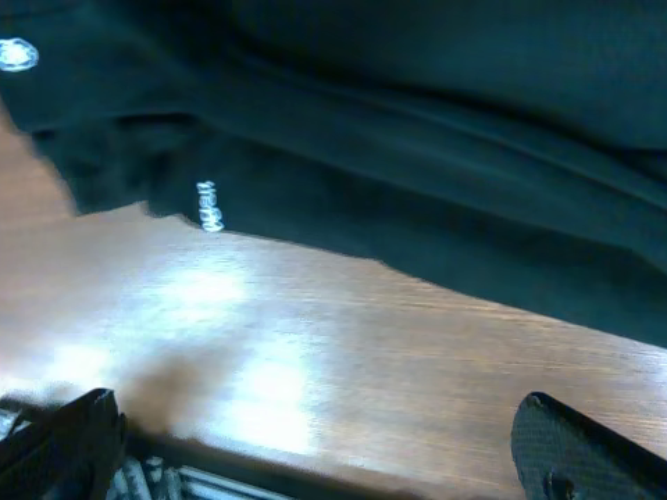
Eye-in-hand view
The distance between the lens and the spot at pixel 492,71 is 7.2 inches.
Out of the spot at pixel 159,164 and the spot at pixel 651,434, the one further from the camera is the spot at pixel 159,164.
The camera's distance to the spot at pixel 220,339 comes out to 13.2 inches.
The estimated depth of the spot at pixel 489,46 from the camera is 7.2 inches.
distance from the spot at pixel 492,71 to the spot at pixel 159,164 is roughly 7.7 inches
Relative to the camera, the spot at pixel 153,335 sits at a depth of 14.6 inches.
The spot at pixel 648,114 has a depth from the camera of 6.6 inches.
